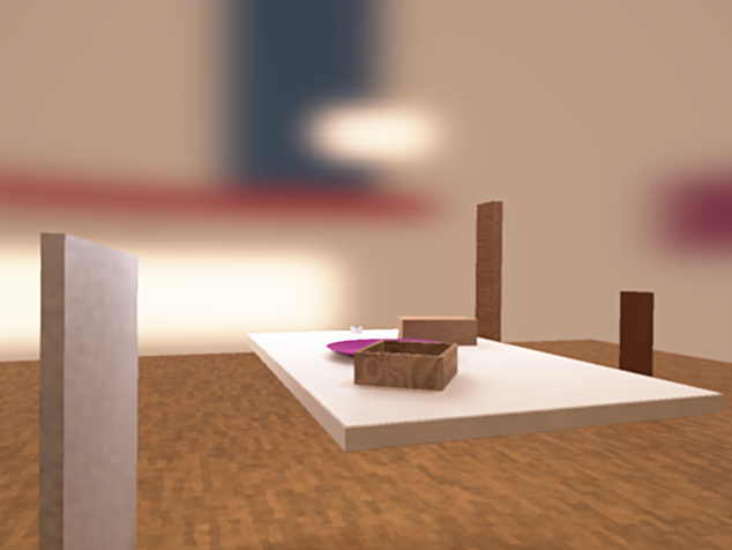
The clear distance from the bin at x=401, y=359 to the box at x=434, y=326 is 289 millimeters.
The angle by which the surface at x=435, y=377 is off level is 90 deg.
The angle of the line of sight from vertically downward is 90 deg.
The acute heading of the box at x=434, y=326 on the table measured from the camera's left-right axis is 5 deg.
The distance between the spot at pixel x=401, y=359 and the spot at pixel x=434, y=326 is 476 millimeters.
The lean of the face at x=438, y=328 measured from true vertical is 0 deg.
